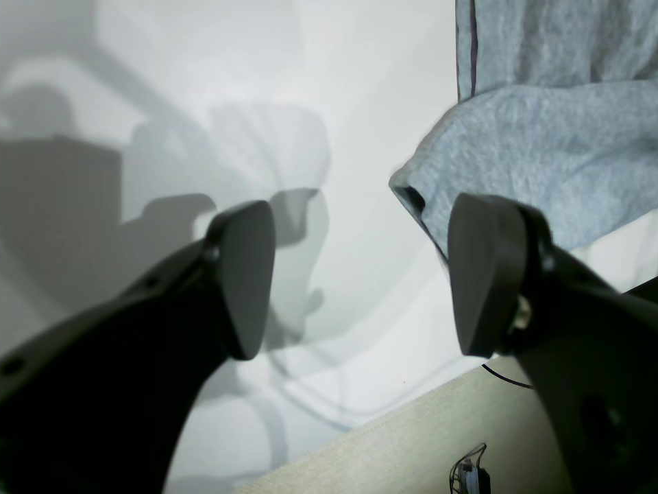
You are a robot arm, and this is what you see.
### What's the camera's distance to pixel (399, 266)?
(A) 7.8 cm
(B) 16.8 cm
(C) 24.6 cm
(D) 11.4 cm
C

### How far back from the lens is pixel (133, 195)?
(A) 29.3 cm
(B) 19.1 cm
B

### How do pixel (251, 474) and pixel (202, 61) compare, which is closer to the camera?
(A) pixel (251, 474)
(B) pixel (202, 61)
B

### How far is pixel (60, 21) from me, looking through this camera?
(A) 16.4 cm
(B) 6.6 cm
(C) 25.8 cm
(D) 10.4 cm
A

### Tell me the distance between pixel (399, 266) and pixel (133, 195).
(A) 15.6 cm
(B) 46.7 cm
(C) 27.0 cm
A

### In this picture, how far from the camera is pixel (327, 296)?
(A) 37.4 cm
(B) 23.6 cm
B

